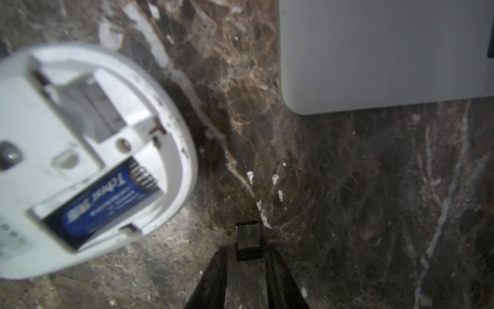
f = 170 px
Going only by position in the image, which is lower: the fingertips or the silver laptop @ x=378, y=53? The fingertips are lower in the image.
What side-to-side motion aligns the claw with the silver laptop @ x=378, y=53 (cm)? About 5.5cm right, I think.
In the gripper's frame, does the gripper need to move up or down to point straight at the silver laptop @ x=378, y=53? Move up.
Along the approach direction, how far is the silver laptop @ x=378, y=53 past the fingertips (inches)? Roughly 0.8in ahead of the tips.
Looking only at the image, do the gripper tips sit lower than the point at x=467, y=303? No.
